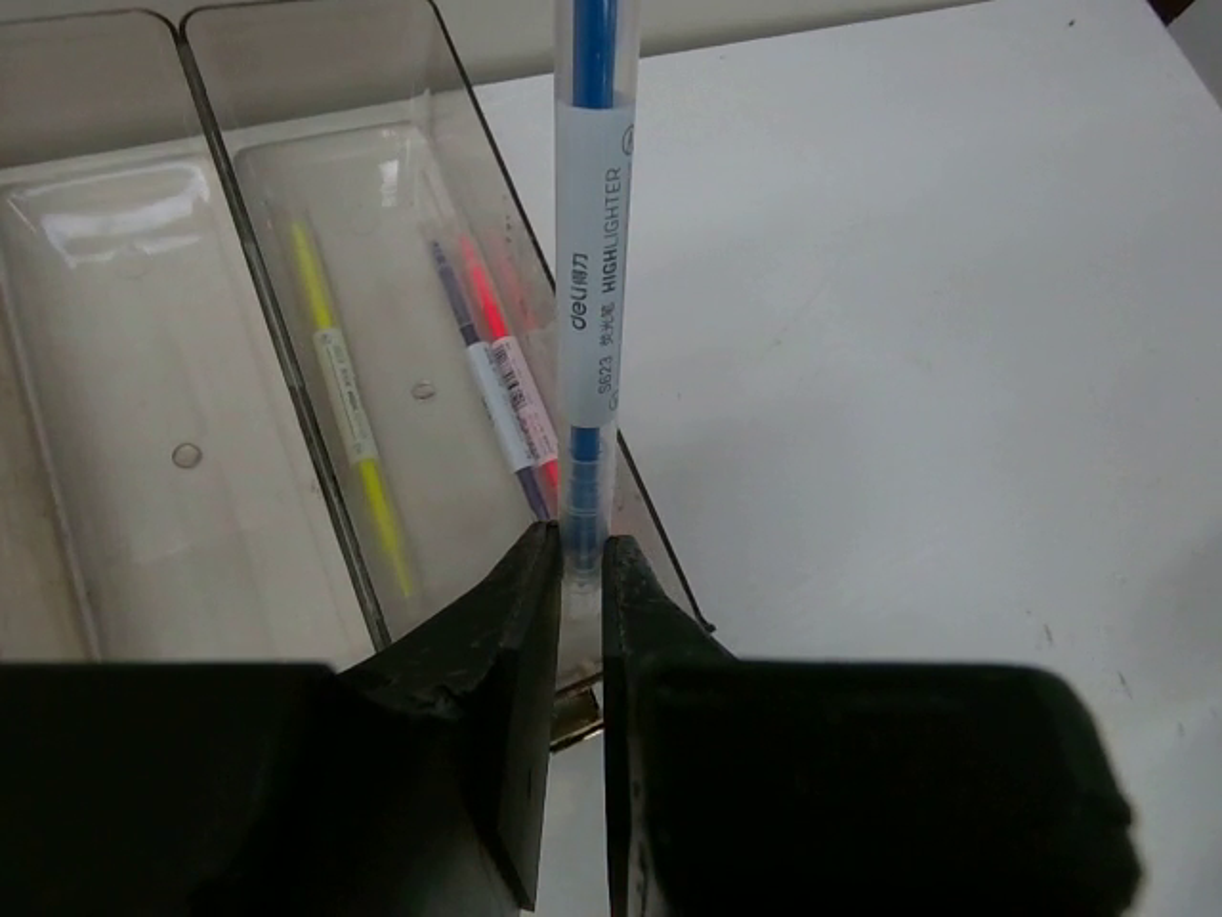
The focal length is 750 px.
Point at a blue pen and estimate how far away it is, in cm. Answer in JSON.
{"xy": [596, 29], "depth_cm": 9.0}
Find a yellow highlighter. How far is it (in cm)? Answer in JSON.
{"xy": [329, 339], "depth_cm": 25.8}
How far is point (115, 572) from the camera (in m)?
0.224
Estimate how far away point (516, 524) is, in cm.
25.5
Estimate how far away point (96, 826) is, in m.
0.030
